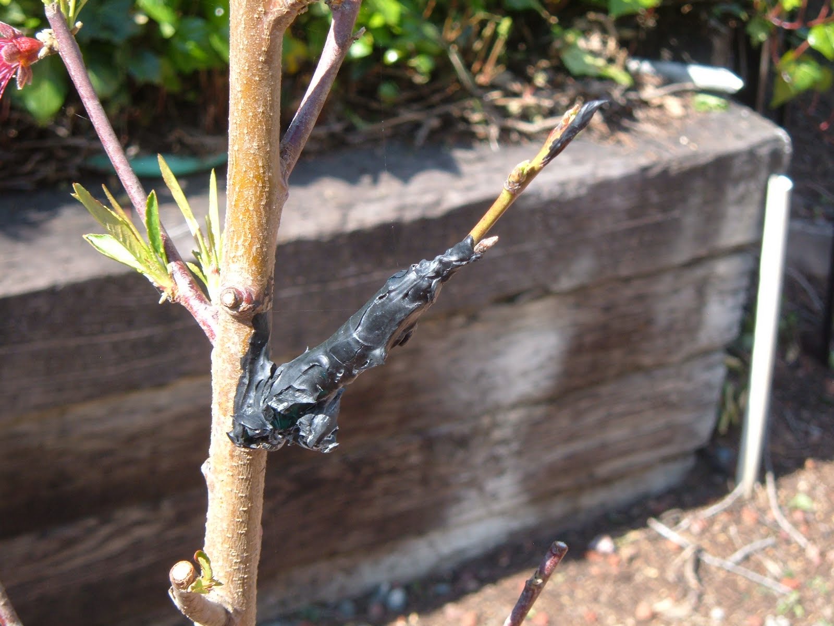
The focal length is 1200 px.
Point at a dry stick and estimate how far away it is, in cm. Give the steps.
Pixel: (536, 164)
Edge pixels: (471, 236), (595, 100)
Span in the image = √((595 - 471)² + (236 - 100)²) = 184 px
Real span ≈ 6.8 cm
Depth = focal length · real span / span in the image = 1200 · 6.8 / 184 = 44.3 cm
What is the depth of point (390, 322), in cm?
46.0
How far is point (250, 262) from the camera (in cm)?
48.0
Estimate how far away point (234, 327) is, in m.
0.488
